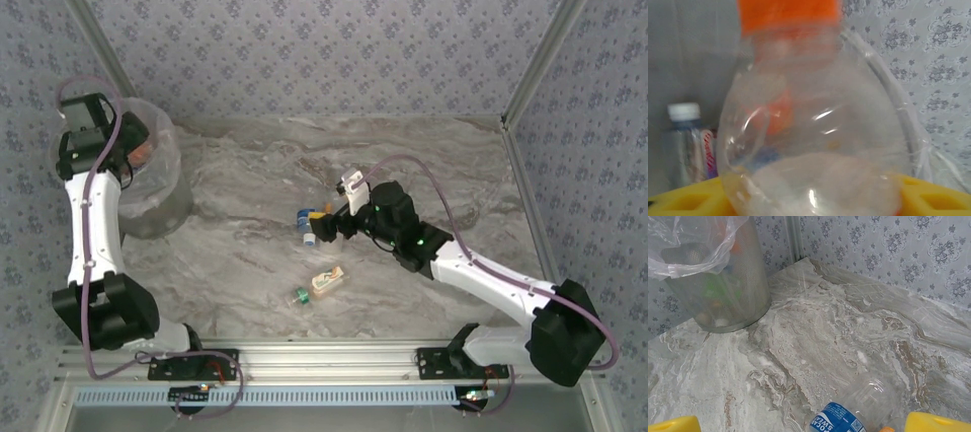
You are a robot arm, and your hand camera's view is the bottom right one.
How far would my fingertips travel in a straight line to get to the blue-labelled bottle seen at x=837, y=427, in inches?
7.1 in
